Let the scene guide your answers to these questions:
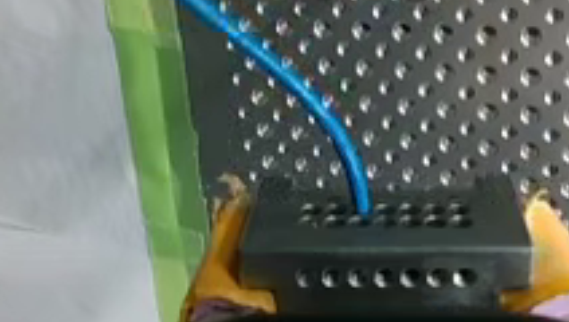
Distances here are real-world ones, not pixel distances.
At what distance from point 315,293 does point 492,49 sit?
0.272 m

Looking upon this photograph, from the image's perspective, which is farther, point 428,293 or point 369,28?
point 369,28

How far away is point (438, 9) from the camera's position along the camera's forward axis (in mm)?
360

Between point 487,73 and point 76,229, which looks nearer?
point 487,73

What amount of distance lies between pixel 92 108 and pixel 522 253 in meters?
0.397

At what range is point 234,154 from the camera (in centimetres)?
45.0

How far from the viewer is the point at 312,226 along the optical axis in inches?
4.56

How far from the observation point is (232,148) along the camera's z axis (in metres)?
0.449

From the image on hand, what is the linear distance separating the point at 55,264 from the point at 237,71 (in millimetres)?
227

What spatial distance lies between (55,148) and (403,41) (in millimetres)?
240

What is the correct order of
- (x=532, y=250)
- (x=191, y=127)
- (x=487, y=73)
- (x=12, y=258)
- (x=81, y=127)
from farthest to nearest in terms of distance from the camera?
(x=12, y=258)
(x=81, y=127)
(x=191, y=127)
(x=487, y=73)
(x=532, y=250)

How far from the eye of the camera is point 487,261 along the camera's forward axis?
0.109 m

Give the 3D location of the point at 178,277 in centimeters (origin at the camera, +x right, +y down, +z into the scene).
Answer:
(-6.5, 7.2, 51.9)

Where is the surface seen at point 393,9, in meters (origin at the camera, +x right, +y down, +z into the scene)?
(0.050, -0.070, 0.369)

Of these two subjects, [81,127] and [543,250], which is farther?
[81,127]

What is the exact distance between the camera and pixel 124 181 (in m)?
0.496

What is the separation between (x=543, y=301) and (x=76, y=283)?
494 mm

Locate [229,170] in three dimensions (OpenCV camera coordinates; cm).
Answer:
(-3.0, 0.5, 45.8)

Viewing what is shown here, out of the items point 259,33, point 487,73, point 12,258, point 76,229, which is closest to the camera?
point 487,73

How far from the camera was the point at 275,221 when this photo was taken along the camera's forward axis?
117 mm

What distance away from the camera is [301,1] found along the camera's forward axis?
385 millimetres

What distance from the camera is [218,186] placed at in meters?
0.464

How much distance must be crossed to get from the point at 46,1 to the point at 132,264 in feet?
0.578
